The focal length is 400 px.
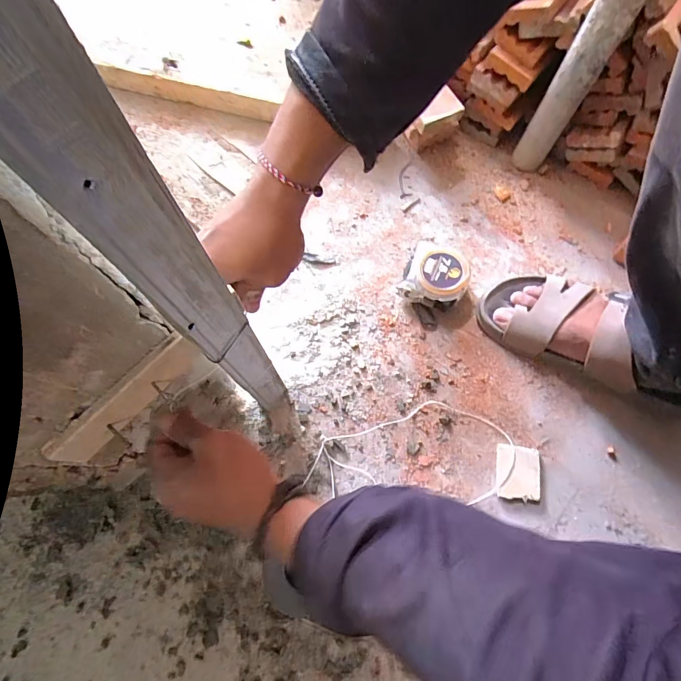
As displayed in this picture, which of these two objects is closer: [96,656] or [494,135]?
[96,656]

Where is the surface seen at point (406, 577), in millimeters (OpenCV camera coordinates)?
(34, 123, 208)

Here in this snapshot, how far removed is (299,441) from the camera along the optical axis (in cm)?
45.5

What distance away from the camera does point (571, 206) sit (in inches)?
21.96

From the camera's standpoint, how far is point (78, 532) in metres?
0.426

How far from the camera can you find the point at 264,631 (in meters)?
0.395

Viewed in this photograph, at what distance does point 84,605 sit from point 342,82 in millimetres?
521

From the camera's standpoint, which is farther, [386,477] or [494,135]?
[494,135]

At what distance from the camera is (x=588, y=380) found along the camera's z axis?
474 mm

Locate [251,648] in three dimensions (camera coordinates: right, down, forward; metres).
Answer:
(-0.086, 0.299, 0.390)

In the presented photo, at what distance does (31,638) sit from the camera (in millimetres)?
397

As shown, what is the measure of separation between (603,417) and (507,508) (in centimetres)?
15.7

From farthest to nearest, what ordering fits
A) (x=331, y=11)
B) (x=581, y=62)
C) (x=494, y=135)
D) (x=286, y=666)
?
(x=494, y=135) > (x=581, y=62) > (x=286, y=666) > (x=331, y=11)

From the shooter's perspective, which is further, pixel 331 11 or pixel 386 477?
pixel 386 477

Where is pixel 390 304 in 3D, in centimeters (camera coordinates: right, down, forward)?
(6.4, -4.5, 51.1)

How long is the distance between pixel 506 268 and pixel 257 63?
0.492 meters

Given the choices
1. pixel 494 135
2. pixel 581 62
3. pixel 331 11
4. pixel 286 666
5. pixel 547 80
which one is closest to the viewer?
pixel 331 11

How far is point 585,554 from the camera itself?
0.206 m

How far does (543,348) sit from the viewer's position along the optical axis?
1.529ft

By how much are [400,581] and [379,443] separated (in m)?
0.250

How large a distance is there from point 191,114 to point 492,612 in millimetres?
692

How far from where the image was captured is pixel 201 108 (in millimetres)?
597

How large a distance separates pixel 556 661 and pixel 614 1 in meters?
0.525
